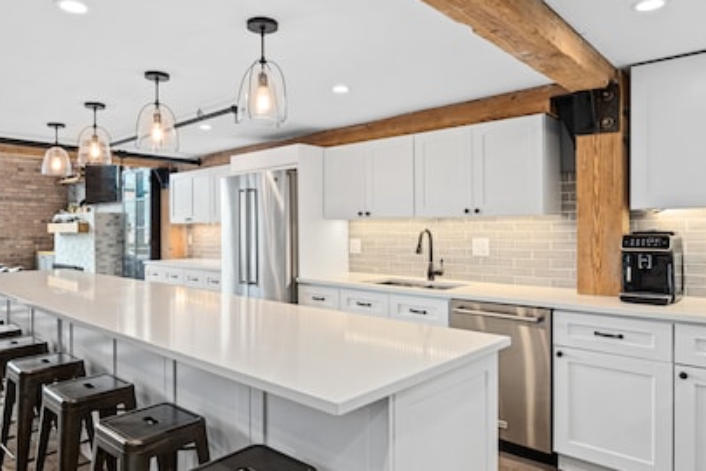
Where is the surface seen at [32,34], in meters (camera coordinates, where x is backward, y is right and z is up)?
(-2.44, -1.53, 0.96)

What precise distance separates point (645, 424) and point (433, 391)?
1.57 metres

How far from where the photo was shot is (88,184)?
26.4ft

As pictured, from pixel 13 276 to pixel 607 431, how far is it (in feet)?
14.6

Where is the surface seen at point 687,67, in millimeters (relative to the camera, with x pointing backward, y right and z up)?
(-2751, 1732, 872)

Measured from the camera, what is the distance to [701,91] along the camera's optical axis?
8.93ft

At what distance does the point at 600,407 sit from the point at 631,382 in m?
0.21

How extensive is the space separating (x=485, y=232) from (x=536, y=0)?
2.08 meters

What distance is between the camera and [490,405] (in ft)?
6.40

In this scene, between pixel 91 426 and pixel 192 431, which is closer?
pixel 192 431

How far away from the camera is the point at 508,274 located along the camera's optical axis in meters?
3.81

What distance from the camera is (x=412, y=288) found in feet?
11.8

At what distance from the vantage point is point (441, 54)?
9.16 feet

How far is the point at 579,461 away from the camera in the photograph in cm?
286

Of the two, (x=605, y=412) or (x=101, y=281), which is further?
(x=101, y=281)

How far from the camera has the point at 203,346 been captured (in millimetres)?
1809

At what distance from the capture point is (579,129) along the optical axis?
10.3 ft

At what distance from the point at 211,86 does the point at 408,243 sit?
6.63ft

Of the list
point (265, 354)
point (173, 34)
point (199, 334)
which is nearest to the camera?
point (265, 354)

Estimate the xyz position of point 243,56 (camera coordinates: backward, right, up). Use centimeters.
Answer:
(-277, -59, 95)

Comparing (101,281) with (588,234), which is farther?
(101,281)

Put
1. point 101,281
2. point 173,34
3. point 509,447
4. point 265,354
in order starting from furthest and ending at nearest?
point 101,281 > point 509,447 > point 173,34 > point 265,354

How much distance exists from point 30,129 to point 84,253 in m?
3.46
